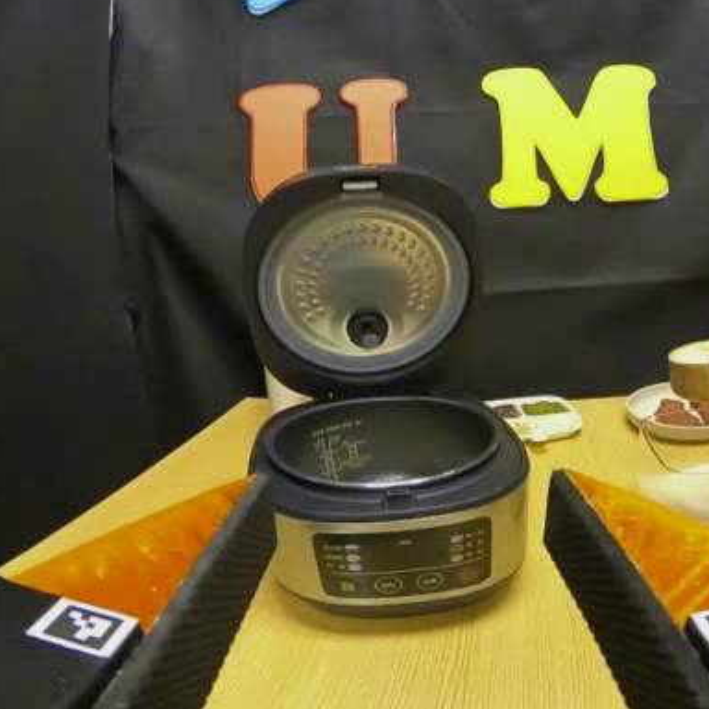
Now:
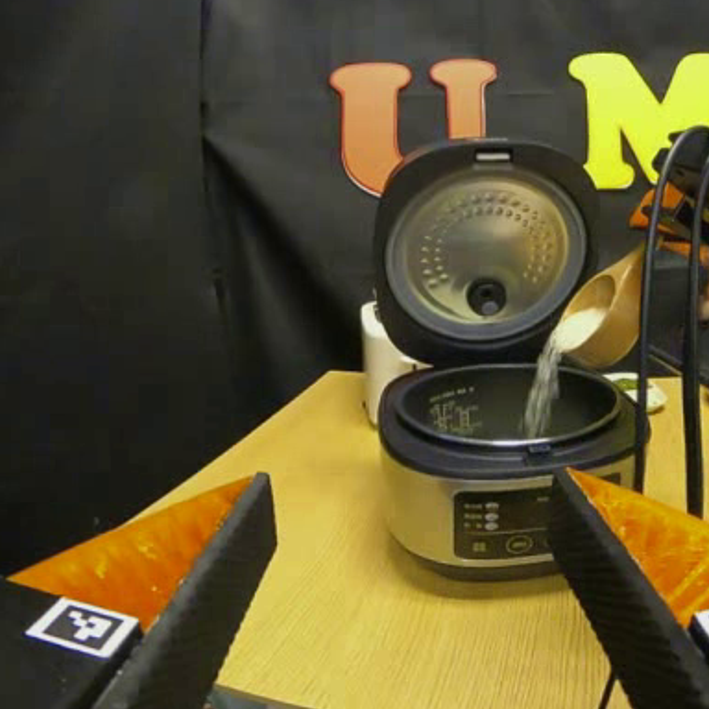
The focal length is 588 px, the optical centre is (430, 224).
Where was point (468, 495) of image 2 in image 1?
[326, 537]
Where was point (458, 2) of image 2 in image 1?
[370, 20]
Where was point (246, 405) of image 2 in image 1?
[165, 431]
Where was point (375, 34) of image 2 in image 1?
[286, 54]
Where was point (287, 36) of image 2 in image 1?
[197, 58]
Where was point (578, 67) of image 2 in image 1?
[491, 83]
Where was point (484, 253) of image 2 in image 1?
[362, 284]
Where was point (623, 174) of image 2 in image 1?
[538, 191]
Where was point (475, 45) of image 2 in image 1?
[386, 63]
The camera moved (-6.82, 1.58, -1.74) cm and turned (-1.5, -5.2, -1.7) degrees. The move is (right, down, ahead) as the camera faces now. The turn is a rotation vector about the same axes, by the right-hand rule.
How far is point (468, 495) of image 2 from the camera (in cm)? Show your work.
Match in image 1: (326, 537)
Lens distortion: too large to triangulate
Depth by eye ~ 37.9 cm
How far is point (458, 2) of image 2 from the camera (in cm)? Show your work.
Match in image 1: (370, 20)
Lens distortion: too large to triangulate
Depth by eye ~ 113.3 cm
